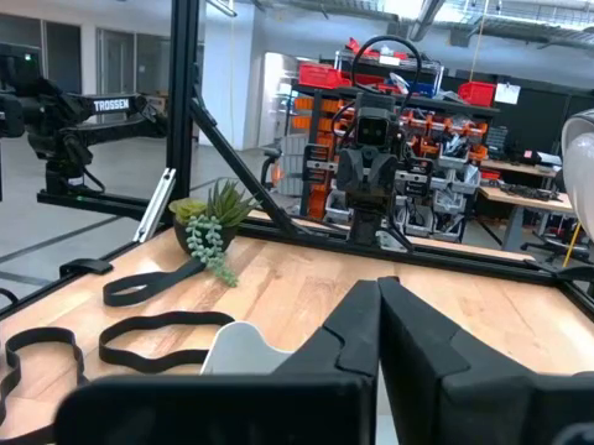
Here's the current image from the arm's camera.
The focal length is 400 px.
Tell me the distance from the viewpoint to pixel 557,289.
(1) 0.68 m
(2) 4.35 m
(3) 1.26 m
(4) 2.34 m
(1)
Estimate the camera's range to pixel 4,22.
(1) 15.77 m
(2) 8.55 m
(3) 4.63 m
(3)
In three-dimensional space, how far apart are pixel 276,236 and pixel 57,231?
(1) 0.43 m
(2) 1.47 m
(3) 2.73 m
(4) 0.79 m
(3)
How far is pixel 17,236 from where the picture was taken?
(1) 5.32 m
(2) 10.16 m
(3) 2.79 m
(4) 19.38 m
(3)
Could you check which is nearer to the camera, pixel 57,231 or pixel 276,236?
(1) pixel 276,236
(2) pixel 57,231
(1)
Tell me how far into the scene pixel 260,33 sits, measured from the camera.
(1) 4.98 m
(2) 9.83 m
(1)
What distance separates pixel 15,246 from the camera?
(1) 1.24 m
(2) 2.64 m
(2)
